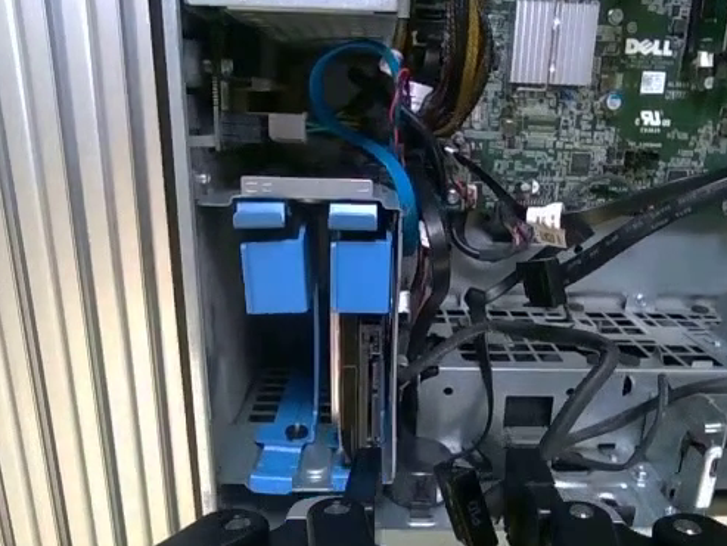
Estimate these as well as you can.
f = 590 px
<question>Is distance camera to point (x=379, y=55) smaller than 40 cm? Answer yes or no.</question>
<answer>Yes.</answer>
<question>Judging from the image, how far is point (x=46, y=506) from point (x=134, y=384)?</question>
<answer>11.8 cm.</answer>
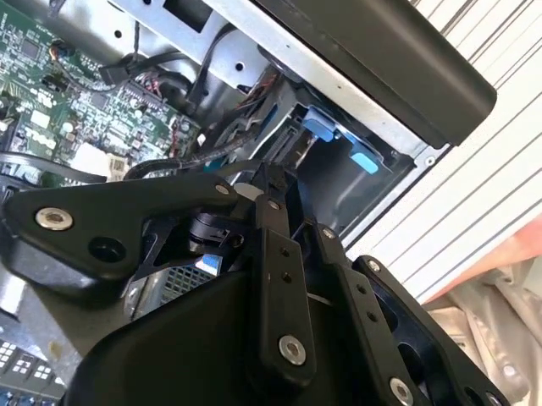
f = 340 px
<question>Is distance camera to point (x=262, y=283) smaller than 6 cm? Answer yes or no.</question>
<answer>No.</answer>
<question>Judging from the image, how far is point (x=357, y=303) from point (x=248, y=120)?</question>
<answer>15.2 cm.</answer>
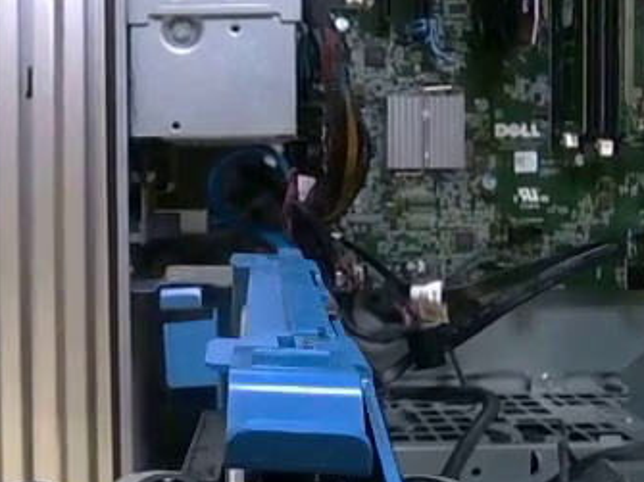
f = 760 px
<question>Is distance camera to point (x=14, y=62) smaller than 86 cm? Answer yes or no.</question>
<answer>Yes.</answer>
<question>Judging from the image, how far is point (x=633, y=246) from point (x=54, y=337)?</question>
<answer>34.3 cm.</answer>
